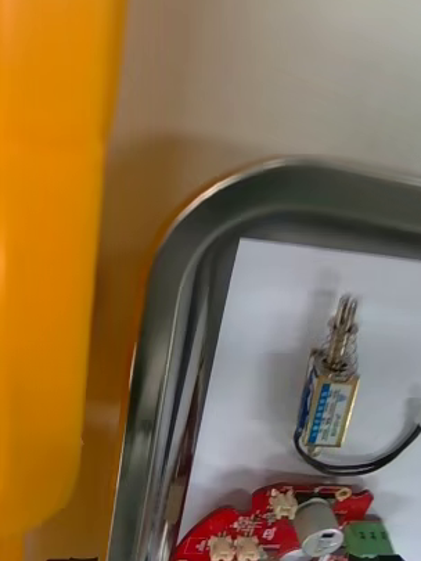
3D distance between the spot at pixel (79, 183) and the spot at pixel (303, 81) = 8.6 centimeters
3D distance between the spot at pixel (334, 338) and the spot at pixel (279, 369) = 2.3 centimeters
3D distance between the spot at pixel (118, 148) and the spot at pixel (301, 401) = 10.3 centimeters
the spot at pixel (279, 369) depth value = 18.5 centimeters
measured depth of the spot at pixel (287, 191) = 15.3 centimeters
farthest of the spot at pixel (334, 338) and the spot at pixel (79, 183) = The spot at pixel (334, 338)
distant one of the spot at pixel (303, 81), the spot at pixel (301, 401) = The spot at pixel (301, 401)
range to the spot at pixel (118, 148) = 15.4 centimeters
